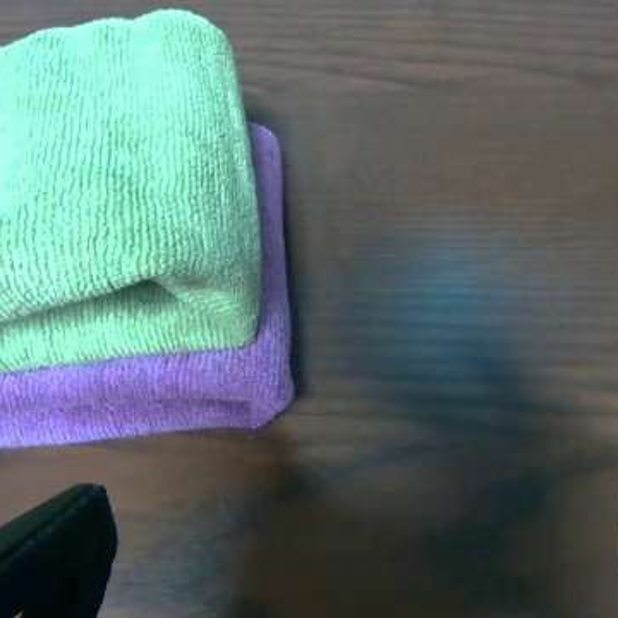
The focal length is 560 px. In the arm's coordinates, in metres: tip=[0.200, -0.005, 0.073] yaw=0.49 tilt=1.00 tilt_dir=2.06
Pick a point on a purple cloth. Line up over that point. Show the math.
Purple cloth: pixel (138, 395)
Going straight down, the gripper lands at: (351, 567)
Error right in the image ≈ -0.066 m
Error up in the image ≈ 0.044 m
Image right, in the arm's axes = (cos(yaw), sin(yaw)) = (cos(0.49), sin(0.49)) = (0.882, 0.471)
Image up, in the arm's axes = (-sin(yaw), cos(yaw)) = (-0.471, 0.882)
Move = error right × image right + error up × image up = -0.066 × (0.882, 0.471) + 0.044 × (-0.471, 0.882) = (-0.079, 0.008) m
Target = tip + move = (0.200, -0.005) + (-0.079, 0.008) = (0.121, 0.003) m
Distance to move = √((-0.079)² + 0.008²) = 0.079 m
Lined up before the move (within 0.02 m)? 0.079 ≥ 0.02, so no
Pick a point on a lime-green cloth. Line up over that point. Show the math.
Lime-green cloth: pixel (31, 206)
Going straight down, the gripper lands at: (351, 567)
Error right in the image ≈ -0.078 m
Error up in the image ≈ 0.069 m
Image right, in the arm's axes = (cos(yaw), sin(yaw)) = (cos(0.49), sin(0.49)) = (0.882, 0.471)
Image up, in the arm's axes = (-sin(yaw), cos(yaw)) = (-0.471, 0.882)
Move = error right × image right + error up × image up = -0.078 × (0.882, 0.471) + 0.069 × (-0.471, 0.882) = (-0.101, 0.024) m
Target = tip + move = (0.200, -0.005) + (-0.101, 0.024) = (0.099, 0.019) m
Distance to move = √((-0.101)² + 0.024²) = 0.104 m
Lined up before the move (within 0.02 m)? 0.104 ≥ 0.02, so no
